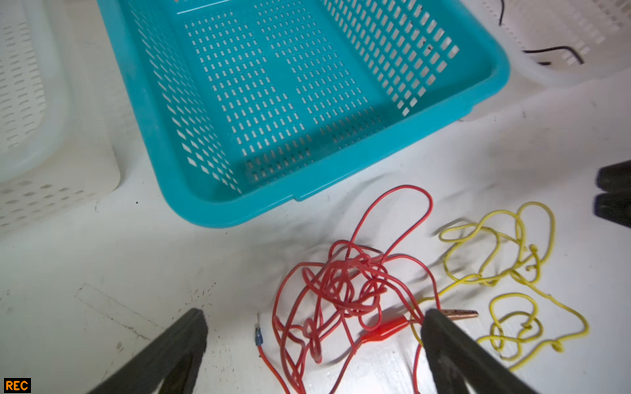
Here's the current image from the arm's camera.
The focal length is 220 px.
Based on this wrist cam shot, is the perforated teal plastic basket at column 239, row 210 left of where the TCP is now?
yes
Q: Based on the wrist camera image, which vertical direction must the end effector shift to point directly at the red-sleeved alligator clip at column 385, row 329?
down
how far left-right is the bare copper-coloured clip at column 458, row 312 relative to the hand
0.137 metres to the right
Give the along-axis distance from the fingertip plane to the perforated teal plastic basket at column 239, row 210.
0.040 metres
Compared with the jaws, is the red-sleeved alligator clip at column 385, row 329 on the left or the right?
right
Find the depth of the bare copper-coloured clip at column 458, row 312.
0.208 metres
